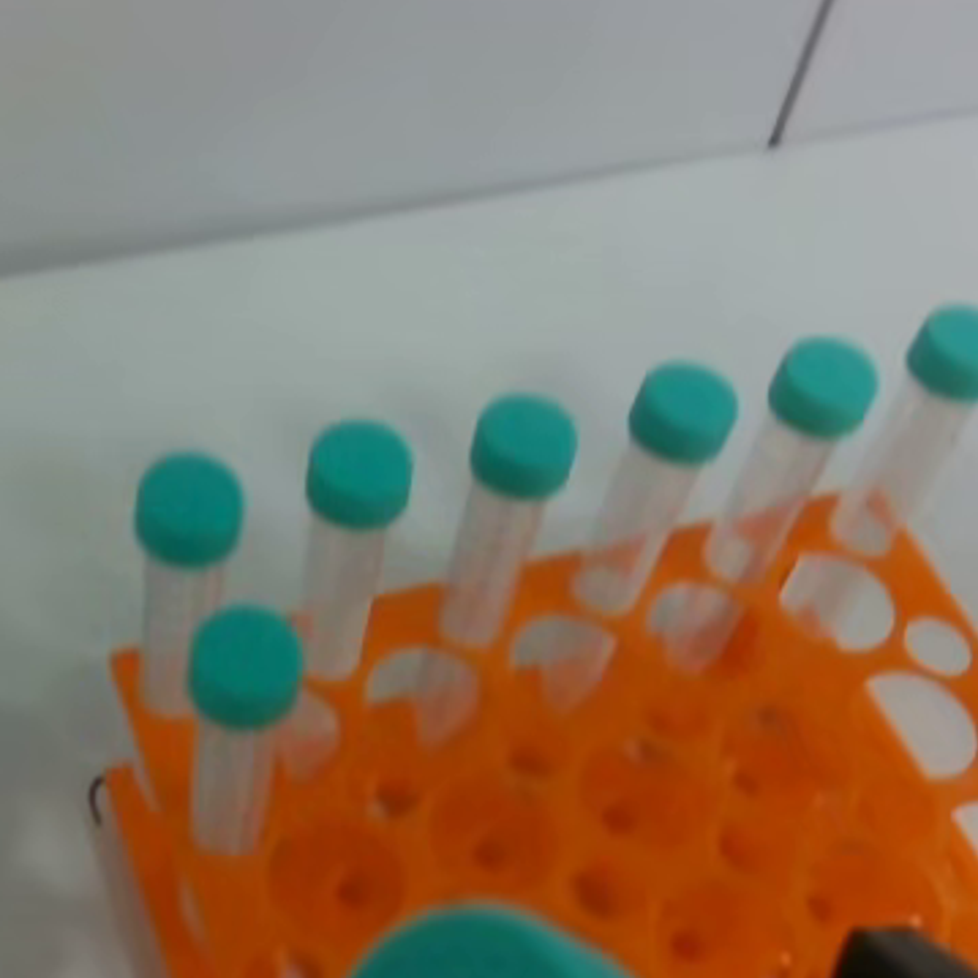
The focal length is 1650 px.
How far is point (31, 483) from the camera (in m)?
0.47
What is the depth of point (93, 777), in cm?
41.4
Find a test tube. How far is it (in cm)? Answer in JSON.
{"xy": [189, 494], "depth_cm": 31.4}
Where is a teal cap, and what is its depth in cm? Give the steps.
Pixel: (358, 461)
Opposite edges: (358, 420), (358, 529)
Size in pixels = 529 − 420 = 109 px
Real size ≈ 2.2 cm
Distance = focal length × real size / size in pixels = 1650 × 2.2 / 109 = 33.3 cm
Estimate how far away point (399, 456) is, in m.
0.33
